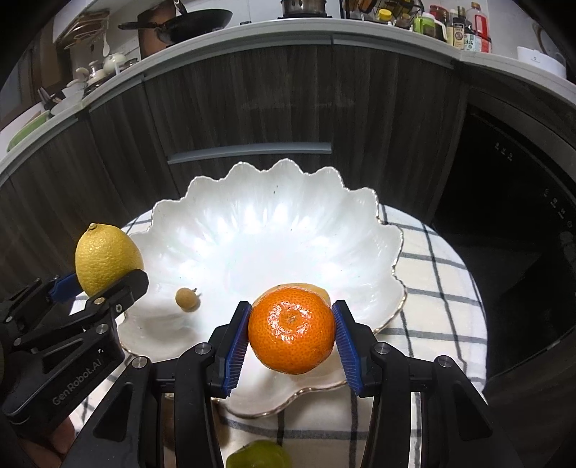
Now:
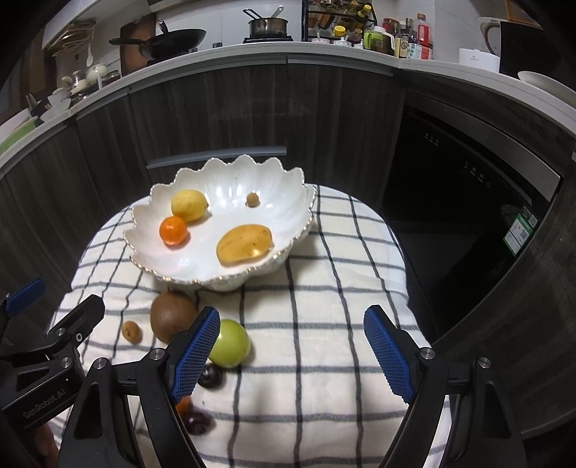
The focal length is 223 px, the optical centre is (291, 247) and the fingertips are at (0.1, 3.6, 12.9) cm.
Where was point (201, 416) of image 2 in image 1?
out of view
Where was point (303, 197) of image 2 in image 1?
[378, 238]
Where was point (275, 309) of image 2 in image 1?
[329, 414]
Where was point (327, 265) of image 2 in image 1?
[402, 344]
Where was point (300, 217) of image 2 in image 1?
[372, 269]
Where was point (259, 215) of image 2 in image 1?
[307, 255]
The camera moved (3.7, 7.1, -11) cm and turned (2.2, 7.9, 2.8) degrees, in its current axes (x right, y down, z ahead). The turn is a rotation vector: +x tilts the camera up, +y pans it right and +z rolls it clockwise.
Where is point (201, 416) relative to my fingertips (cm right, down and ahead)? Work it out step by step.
Same point in image 1: out of view, so can't triangulate
Estimated depth ~ 14.5 cm
Right of the camera ~ -8.1 cm
Down from the camera ~ 15.2 cm
From the fingertips = (right, down, depth) - fingertips = (-8.1, 15.2, 14.5) - (0.1, 3.6, 12.9) = (-8.2, 11.6, 1.6) cm
Between the fingers? no
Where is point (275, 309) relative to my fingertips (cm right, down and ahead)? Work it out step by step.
Same point in image 1: (329, 414)
Lens distortion: too large to triangulate
Estimated depth ~ 25.4 cm
Right of the camera ~ -1.8 cm
Down from the camera ~ 7.3 cm
From the fingertips = (right, down, depth) - fingertips = (-1.8, 7.3, 25.4) - (0.1, 3.6, 12.9) = (-1.9, 3.7, 12.5) cm
Between the fingers? no
